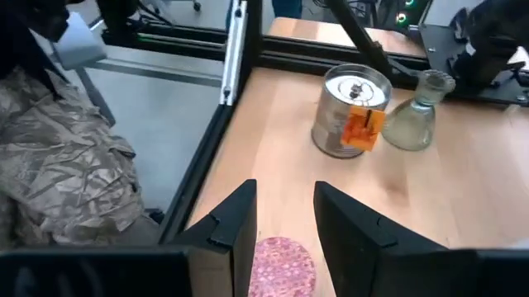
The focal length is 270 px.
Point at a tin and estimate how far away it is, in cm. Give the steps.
Location: (357, 86)
Edge pixels: (324, 152), (367, 66)
Size in the image = √((367 − 324)² + (152 − 66)²) = 96 px
True size ≈ 11.5 cm
Distance = focal length × true size ÷ size in the image = 270 × 11.5 ÷ 96 = 32.3 cm
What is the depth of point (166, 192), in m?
1.250
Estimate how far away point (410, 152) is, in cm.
35.5
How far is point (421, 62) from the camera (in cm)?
45.4
